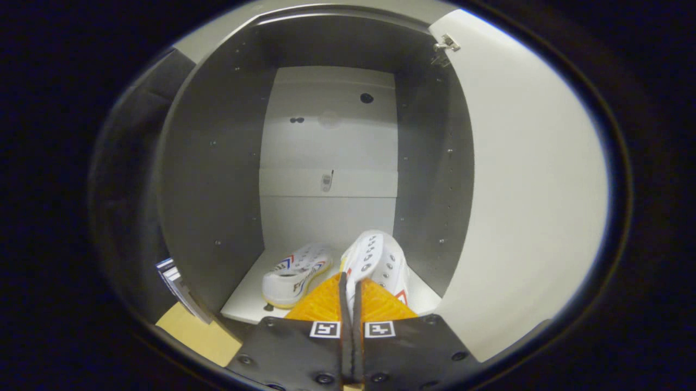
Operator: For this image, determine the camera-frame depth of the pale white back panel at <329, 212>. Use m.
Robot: 0.426 m
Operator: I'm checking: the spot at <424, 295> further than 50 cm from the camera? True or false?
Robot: false
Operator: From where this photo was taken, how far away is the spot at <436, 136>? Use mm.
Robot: 261 mm
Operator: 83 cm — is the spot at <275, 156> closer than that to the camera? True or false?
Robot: true
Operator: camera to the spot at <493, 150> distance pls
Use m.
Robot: 0.142 m
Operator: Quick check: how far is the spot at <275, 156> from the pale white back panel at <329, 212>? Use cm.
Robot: 20.4 cm
